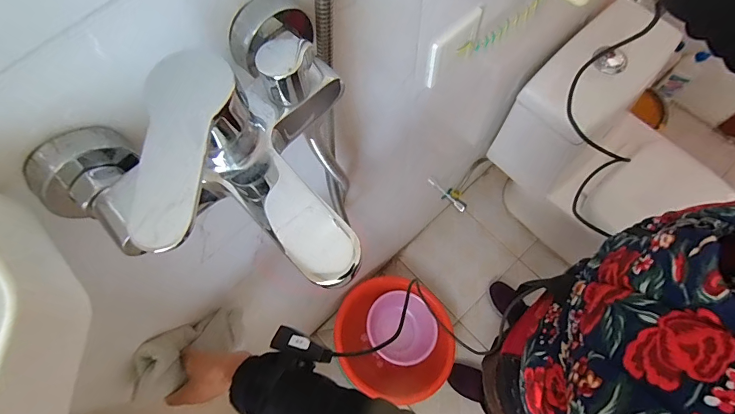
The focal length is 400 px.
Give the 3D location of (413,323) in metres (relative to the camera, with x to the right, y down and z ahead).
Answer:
(0.147, 0.373, 1.264)

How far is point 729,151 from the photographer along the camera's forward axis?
1.51m

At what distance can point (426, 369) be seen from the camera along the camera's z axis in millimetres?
1170

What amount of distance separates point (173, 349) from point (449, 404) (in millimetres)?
964

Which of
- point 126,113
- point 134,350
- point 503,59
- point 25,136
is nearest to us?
point 25,136

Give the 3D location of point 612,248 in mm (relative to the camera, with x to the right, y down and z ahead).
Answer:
(190, 32, 308)

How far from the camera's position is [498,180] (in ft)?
4.68

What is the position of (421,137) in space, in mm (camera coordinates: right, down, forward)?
(178, -230, 1320)

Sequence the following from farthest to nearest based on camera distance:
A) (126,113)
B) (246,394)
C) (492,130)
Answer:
(492,130) > (246,394) > (126,113)

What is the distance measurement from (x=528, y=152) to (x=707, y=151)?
1.06 m

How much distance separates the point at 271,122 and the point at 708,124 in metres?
1.88

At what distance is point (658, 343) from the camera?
0.20 m

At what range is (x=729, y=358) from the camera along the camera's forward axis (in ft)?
0.56

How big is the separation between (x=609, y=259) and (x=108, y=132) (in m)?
0.35

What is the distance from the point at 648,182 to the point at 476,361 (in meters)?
0.72

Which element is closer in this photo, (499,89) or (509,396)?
(509,396)

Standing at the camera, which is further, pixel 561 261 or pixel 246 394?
pixel 561 261

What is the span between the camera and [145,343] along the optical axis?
493 mm

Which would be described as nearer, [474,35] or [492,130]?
[474,35]

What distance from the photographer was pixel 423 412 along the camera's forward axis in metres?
1.20

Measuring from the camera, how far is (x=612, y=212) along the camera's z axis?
3.711 ft

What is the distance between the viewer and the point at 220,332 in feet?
1.88

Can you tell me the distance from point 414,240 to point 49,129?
1.26m
